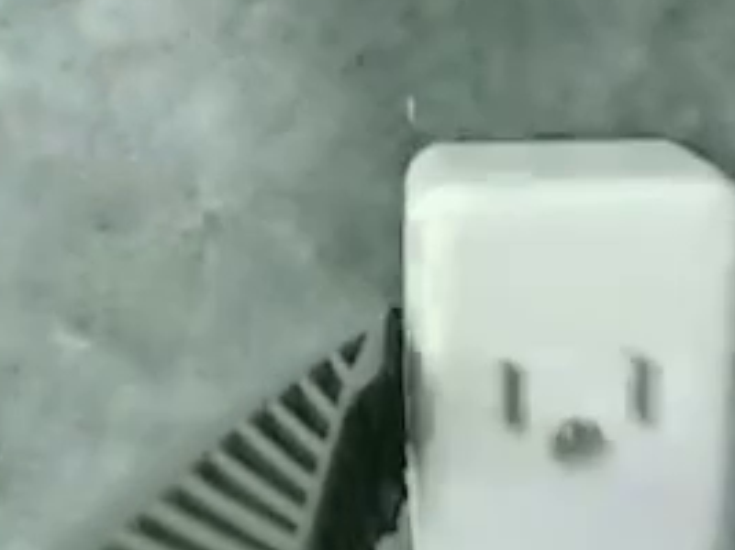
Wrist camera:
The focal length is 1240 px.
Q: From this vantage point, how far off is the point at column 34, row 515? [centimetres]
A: 14.5
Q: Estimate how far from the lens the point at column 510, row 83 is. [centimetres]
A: 12.0
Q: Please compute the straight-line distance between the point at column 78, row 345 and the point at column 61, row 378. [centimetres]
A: 0.4
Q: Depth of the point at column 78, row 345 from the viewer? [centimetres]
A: 13.5
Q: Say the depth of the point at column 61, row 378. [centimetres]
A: 13.7
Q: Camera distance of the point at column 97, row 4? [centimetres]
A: 11.9
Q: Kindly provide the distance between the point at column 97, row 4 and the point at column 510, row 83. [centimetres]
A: 4.0
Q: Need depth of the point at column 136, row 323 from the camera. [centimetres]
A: 13.4
